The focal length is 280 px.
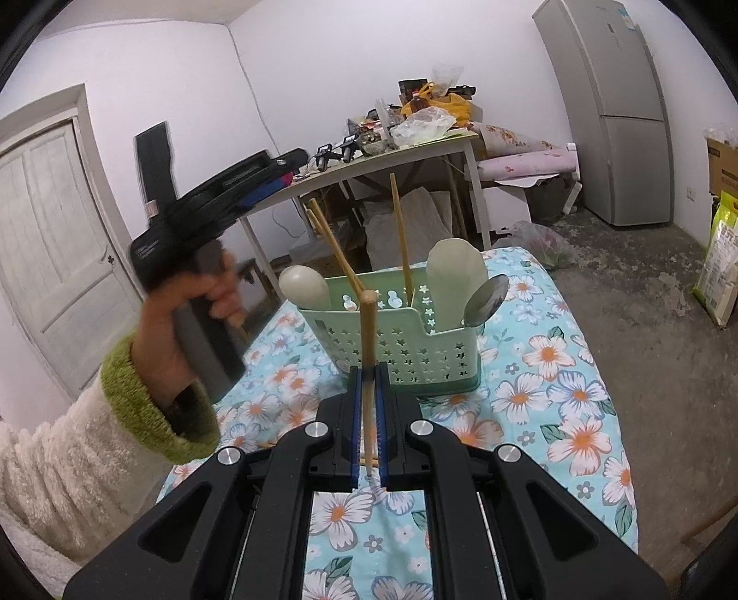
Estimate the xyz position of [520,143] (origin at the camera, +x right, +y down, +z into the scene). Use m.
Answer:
(1.089, -1.139, 1.549)

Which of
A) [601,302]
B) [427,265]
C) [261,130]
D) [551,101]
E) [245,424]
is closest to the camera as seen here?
[427,265]

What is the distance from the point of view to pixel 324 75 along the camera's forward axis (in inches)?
69.53

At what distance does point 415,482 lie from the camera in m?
0.067

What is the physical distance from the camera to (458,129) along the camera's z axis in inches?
35.10

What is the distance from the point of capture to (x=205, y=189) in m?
0.152

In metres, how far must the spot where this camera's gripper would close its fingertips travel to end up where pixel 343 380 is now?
0.268

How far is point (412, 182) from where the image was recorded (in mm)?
1850

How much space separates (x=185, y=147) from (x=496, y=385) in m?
2.170

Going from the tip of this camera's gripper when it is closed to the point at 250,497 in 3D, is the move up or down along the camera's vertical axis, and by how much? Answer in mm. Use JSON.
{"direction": "down", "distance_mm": 18}

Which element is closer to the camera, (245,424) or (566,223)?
(245,424)

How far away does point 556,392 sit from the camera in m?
0.244

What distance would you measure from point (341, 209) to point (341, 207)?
17 millimetres

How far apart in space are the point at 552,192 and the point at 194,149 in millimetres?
2542

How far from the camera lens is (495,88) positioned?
147.9 cm

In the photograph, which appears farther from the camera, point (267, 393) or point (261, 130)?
point (261, 130)

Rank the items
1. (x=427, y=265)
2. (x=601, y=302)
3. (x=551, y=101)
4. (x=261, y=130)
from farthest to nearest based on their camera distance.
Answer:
(x=261, y=130), (x=551, y=101), (x=601, y=302), (x=427, y=265)

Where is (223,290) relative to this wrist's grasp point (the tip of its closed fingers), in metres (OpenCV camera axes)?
(-0.106, -0.048, 0.061)

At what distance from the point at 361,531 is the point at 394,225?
4.801 ft

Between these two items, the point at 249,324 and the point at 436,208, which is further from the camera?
the point at 249,324

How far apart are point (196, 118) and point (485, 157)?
2134 millimetres

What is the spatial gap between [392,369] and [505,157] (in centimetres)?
184.6

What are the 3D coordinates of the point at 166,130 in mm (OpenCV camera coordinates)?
(-151, -132, 144)

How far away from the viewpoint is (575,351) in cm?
27.4

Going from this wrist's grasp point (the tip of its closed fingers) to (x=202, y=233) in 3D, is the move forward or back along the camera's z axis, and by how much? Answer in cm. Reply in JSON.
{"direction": "forward", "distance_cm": 2.9}

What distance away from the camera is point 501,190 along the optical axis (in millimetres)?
1553

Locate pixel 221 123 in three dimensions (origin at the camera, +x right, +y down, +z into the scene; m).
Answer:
(-1.155, -1.455, 1.721)
